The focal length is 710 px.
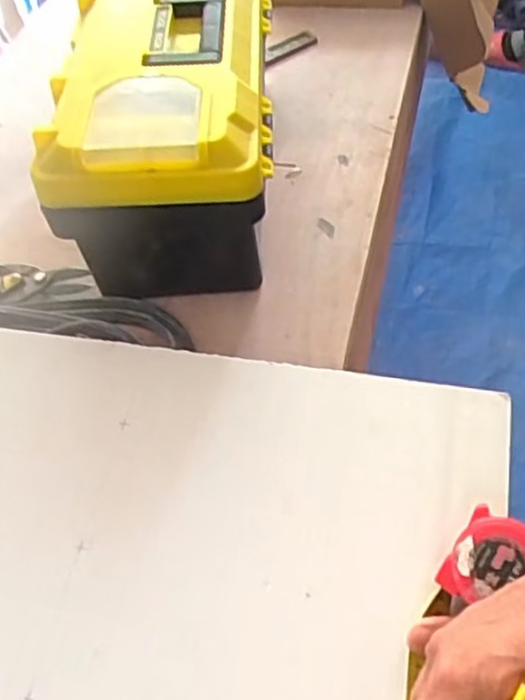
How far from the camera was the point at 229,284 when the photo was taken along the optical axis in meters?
0.708

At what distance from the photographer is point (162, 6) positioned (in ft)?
2.301

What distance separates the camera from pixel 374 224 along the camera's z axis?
0.766 m

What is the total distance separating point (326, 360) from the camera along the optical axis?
675 millimetres

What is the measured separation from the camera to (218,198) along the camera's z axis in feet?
1.966

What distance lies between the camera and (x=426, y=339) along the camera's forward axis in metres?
1.507

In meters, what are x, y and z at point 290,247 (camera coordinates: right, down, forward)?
(0.029, -0.107, 0.734)

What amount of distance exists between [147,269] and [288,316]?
14.2cm

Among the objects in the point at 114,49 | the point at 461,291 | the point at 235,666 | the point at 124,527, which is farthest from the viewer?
the point at 461,291

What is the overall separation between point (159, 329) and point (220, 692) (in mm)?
330

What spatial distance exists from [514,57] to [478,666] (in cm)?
200.6

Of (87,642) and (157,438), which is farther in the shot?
(157,438)

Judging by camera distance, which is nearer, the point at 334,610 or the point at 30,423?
the point at 334,610

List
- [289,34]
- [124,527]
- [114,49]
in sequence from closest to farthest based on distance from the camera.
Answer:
[124,527]
[114,49]
[289,34]

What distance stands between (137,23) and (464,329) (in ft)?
3.344

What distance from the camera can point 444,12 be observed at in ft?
3.248

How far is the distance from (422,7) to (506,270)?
0.722 m

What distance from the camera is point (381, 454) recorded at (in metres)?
0.543

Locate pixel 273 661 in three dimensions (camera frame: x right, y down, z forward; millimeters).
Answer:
(8, 204, 480)

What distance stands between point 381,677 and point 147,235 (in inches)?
15.72

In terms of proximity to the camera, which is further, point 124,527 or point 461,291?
point 461,291

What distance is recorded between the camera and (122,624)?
0.501 m

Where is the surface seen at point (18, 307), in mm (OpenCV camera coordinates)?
(-239, -42, 705)
